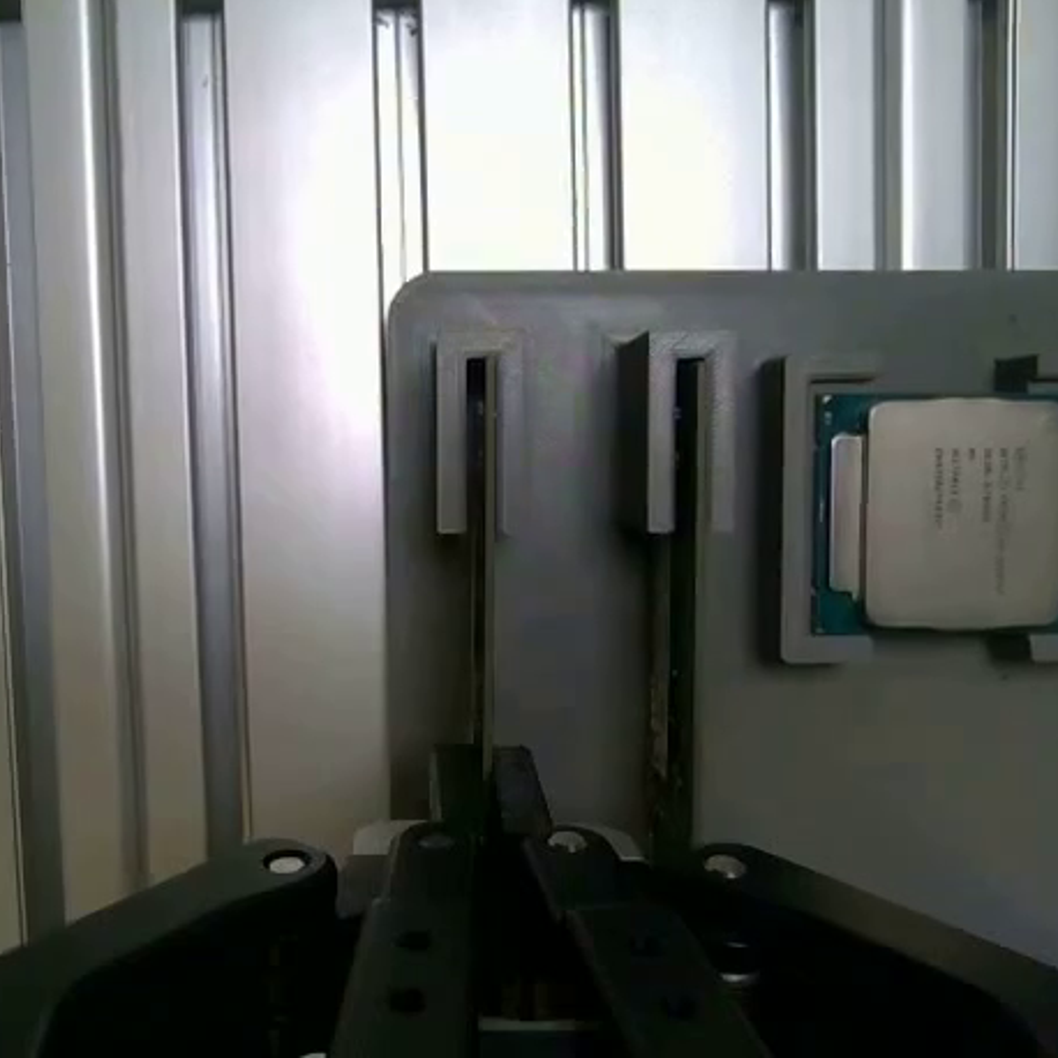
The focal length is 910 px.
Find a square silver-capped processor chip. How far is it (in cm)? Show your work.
Pixel: (966, 474)
Endpoints: (966, 398), (966, 629)
Size in pixels = 629 - 398 = 231 px
Actual size ~ 4.2 cm
Depth = focal length * actual size / size in pixels = 910 * 4.2 / 231 = 16.5 cm
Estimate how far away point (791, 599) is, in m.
0.168
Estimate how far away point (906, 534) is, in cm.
16.5
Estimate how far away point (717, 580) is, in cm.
17.9
